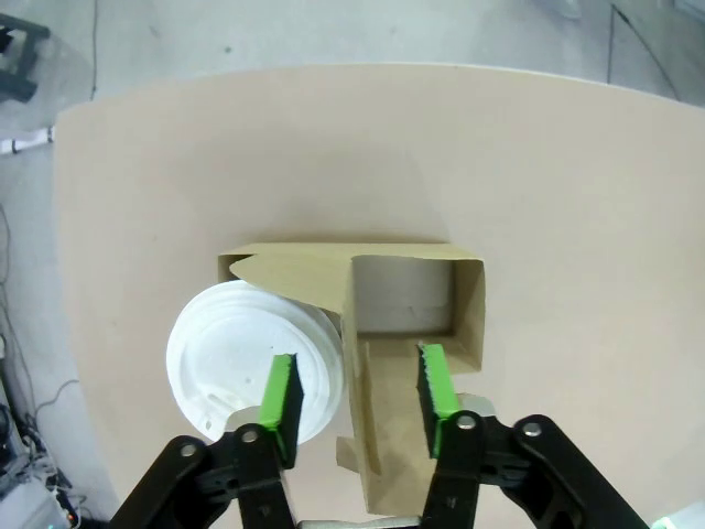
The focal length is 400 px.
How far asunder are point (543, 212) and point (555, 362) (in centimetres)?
15.0

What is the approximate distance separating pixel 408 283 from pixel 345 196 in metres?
0.09

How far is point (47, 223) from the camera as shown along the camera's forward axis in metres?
1.19

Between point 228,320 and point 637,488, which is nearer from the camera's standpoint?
point 228,320

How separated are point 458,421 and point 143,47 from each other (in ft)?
5.00

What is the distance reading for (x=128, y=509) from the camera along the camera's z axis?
2.83 inches

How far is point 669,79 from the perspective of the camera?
1107 millimetres

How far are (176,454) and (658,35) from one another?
194.1 centimetres

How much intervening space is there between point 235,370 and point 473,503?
12.0 cm

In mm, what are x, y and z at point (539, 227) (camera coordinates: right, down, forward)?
(174, -40, 343)

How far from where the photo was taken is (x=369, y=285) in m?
0.35

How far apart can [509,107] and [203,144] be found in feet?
0.93

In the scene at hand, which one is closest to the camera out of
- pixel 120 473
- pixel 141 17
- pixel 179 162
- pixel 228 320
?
pixel 228 320

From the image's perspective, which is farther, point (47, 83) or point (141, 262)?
point (47, 83)

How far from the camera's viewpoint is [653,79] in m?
1.11

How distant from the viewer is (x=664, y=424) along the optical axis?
1.216 feet

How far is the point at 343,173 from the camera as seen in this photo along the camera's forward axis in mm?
338

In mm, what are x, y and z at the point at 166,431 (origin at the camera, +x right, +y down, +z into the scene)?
(-196, 170, 368)

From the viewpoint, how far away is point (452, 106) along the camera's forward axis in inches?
12.99

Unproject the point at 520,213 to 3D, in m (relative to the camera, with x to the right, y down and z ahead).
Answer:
(0.154, -0.052, 0.342)

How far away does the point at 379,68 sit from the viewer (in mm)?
326

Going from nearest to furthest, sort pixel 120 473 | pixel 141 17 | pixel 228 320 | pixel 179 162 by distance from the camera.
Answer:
pixel 228 320 → pixel 179 162 → pixel 120 473 → pixel 141 17

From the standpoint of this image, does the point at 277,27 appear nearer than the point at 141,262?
No
